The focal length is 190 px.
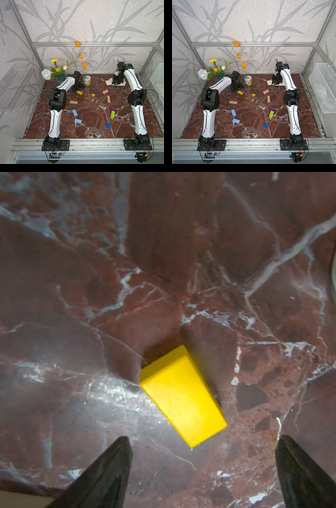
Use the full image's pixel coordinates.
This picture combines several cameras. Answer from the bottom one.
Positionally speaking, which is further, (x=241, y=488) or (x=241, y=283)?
(x=241, y=488)

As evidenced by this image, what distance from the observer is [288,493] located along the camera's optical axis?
0.075 meters

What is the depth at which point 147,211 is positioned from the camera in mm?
85

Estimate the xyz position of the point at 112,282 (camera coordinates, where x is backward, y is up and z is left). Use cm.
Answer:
(-9.6, 2.6, 2.5)

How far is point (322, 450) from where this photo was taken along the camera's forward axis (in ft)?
0.552

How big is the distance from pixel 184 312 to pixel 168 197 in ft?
0.163

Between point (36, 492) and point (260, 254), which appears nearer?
point (260, 254)

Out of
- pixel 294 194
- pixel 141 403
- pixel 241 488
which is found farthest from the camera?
pixel 241 488

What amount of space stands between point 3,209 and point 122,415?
0.105m

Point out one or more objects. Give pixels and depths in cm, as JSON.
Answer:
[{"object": "yellow block", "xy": [182, 396], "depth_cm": 10.7}]

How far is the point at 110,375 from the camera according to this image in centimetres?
11.5

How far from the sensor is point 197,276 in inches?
3.81

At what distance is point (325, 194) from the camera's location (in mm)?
84

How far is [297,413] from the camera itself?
14.3 cm

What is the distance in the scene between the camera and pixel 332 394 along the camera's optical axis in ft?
0.457

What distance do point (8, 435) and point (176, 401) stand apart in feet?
0.309

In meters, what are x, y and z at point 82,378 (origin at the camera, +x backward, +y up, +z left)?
(-0.114, -0.019, 0.045)
